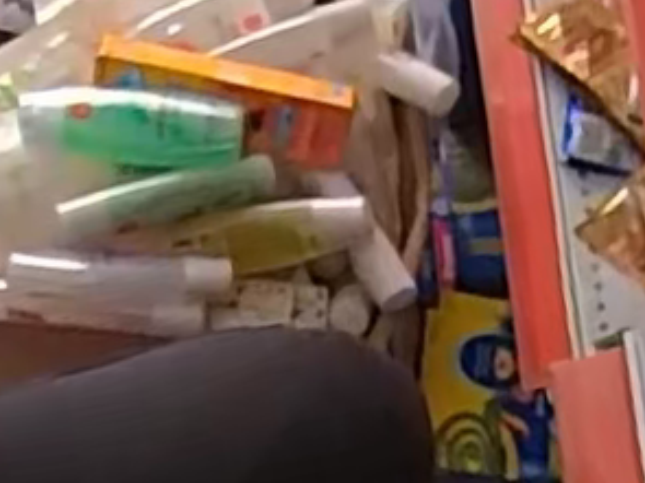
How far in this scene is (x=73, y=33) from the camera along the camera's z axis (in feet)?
2.852

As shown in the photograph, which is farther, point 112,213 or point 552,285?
point 552,285

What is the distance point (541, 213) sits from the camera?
3.007ft

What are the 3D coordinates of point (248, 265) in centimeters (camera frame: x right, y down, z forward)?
(-4.7, 1.5, 84.3)

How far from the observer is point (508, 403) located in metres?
0.940

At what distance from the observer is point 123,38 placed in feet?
2.790

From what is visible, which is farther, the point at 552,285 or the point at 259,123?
the point at 552,285

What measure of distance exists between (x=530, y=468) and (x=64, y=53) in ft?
1.363

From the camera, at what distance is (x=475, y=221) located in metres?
1.081

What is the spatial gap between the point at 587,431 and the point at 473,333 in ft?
0.887

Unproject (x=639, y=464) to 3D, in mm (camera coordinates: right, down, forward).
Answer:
(151, 108, 671)

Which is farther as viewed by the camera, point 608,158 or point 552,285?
point 552,285

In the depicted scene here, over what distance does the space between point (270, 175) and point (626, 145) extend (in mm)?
209

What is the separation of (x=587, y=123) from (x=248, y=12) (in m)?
0.222

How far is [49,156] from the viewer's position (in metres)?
0.799

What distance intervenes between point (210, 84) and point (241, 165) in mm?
57

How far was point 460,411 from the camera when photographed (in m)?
0.930

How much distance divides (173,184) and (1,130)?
0.375 feet

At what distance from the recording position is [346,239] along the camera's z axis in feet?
2.704

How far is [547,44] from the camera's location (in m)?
0.844

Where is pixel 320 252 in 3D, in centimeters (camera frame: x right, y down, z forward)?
(-0.2, 0.7, 82.5)
